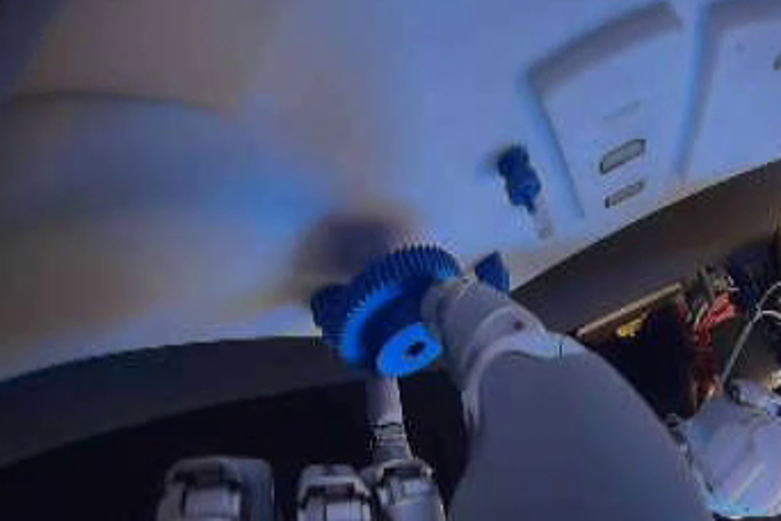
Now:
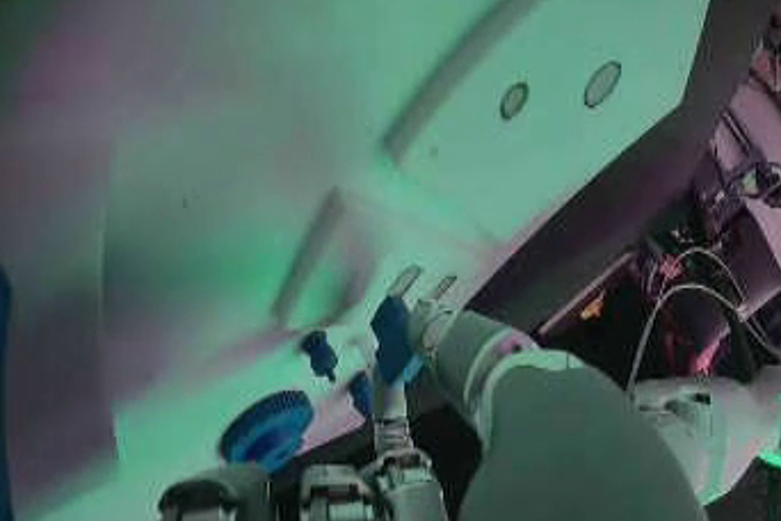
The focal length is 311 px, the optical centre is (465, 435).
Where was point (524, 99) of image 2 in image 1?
out of view
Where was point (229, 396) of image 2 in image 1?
[406, 155]
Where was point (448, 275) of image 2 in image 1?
[636, 184]
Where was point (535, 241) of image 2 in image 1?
[683, 205]
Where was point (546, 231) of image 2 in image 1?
[693, 202]
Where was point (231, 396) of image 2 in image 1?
[408, 157]
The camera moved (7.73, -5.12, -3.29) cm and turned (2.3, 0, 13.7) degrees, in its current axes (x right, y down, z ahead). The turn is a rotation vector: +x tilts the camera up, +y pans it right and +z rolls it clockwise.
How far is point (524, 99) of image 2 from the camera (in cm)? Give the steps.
Match in image 1: out of view, so can't triangulate
Estimated depth ≈ 8.5 cm
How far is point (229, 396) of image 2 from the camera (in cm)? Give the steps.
Match in image 1: (406, 155)
Lens distortion: too large to triangulate
Estimated depth ≈ 12.5 cm
